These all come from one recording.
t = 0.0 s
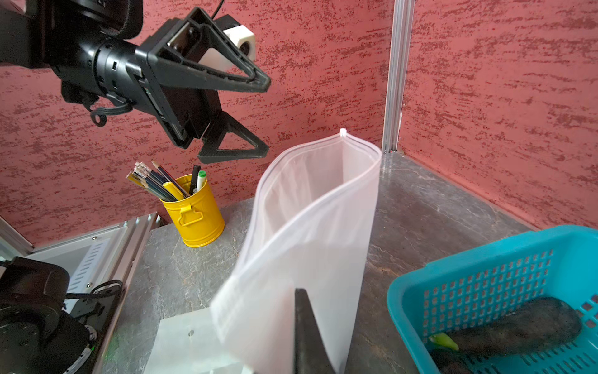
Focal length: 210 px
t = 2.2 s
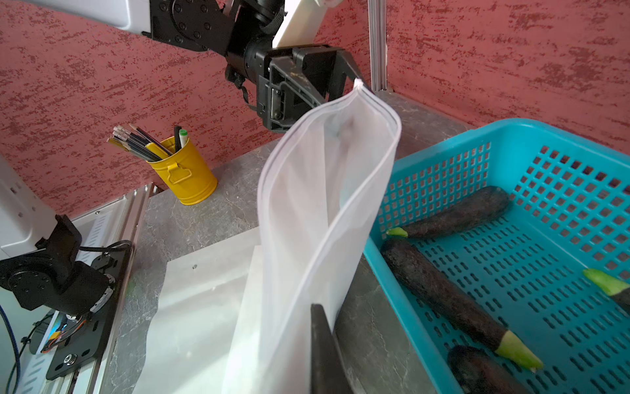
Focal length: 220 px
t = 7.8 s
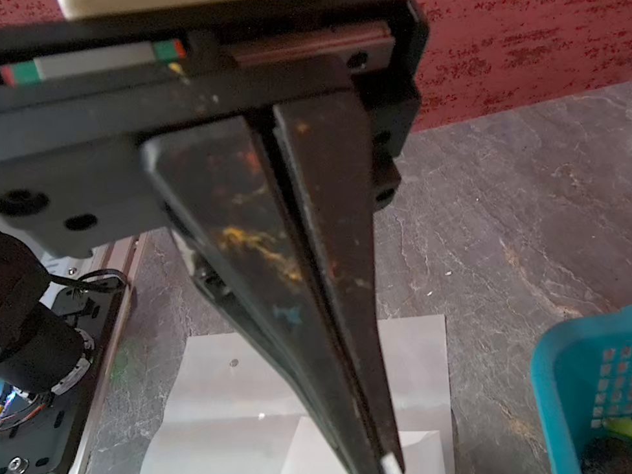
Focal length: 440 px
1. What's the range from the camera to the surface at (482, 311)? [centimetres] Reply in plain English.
The camera is 37.5 centimeters from the surface at (482, 311).
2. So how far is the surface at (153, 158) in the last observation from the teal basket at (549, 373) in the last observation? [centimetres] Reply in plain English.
22.1 centimeters
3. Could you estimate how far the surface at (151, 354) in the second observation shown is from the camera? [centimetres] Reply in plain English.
Roughly 29.3 centimeters from the viewpoint.
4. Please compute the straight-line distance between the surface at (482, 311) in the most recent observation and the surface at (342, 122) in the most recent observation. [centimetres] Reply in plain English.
That's roughly 32.6 centimeters.
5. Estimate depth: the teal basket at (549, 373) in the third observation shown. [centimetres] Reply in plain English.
About 21.8 centimeters from the camera.
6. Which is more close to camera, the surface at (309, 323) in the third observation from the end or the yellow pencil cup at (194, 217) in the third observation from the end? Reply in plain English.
the surface at (309, 323) in the third observation from the end
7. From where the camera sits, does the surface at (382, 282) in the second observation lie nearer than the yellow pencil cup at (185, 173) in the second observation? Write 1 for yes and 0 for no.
1
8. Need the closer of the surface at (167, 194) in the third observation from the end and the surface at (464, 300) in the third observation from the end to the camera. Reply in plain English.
The surface at (464, 300) in the third observation from the end, it seems.
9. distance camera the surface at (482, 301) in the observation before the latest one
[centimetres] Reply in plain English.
I'd say 24.6 centimeters.
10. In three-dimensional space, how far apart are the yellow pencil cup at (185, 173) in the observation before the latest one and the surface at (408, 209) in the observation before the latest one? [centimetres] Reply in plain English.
About 42.0 centimeters.
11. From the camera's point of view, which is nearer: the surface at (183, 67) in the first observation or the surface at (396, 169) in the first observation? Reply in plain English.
The surface at (183, 67) in the first observation is closer to the camera.
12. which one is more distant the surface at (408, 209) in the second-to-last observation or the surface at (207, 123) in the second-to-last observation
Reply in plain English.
I think the surface at (207, 123) in the second-to-last observation.
